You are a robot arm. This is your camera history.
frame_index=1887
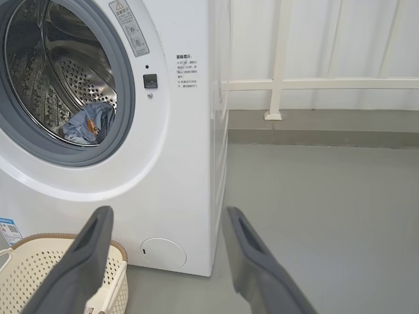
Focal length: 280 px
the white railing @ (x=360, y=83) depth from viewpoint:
1159 mm
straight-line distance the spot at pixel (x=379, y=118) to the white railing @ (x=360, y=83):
174 mm
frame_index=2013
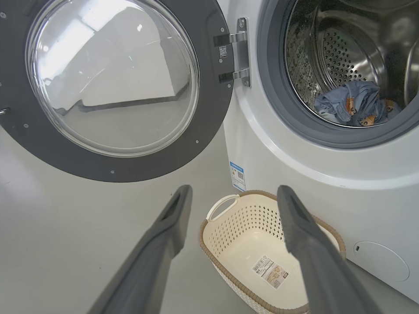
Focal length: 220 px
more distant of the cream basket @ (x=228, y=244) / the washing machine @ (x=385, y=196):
The cream basket
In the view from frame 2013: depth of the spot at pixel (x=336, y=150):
389 mm
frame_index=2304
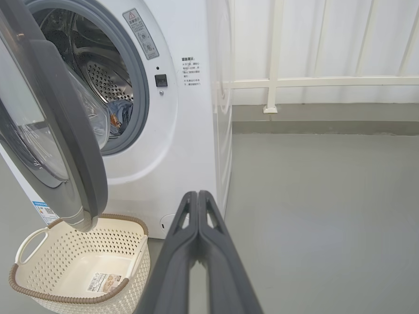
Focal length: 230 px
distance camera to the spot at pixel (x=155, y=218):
578 mm
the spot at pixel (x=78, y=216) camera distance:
307 mm
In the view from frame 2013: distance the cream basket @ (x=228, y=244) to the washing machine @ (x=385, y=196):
385 mm
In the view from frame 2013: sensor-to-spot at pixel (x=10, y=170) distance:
1164 mm
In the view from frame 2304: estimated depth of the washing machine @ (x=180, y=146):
455 mm
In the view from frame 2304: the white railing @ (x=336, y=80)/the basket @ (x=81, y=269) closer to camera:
The basket
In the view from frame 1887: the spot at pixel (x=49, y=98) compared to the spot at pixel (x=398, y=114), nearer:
The spot at pixel (x=49, y=98)
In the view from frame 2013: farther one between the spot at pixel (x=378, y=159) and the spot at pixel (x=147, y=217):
The spot at pixel (x=147, y=217)
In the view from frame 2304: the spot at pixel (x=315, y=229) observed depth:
638 mm
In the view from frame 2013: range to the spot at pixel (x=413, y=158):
284 mm
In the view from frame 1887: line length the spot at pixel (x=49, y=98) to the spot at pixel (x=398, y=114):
1314 mm
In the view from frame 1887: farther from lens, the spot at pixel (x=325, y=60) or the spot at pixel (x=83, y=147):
The spot at pixel (x=325, y=60)
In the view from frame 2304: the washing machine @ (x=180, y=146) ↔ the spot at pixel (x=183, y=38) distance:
191 mm
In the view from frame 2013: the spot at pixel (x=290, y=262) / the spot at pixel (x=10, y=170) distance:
1413 mm
